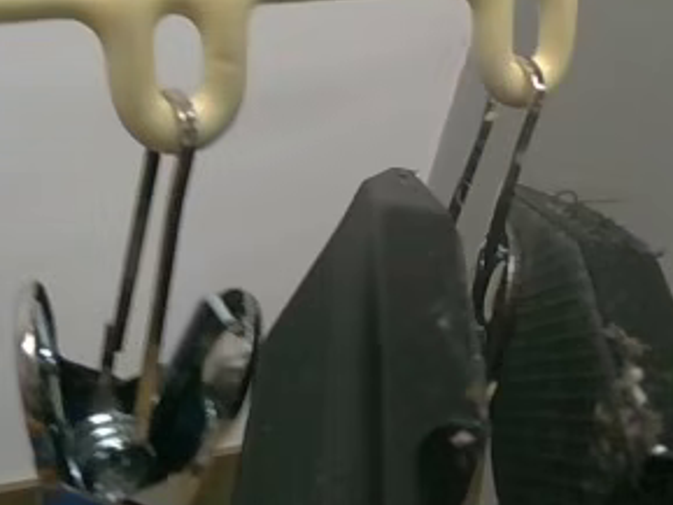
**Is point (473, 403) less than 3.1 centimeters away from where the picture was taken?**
no

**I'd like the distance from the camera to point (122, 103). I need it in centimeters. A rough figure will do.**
10 centimeters

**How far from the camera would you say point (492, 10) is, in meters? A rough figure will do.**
0.11 meters

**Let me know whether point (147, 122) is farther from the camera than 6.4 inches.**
no

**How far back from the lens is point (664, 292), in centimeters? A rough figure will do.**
8 centimeters

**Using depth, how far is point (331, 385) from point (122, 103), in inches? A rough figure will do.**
2 inches

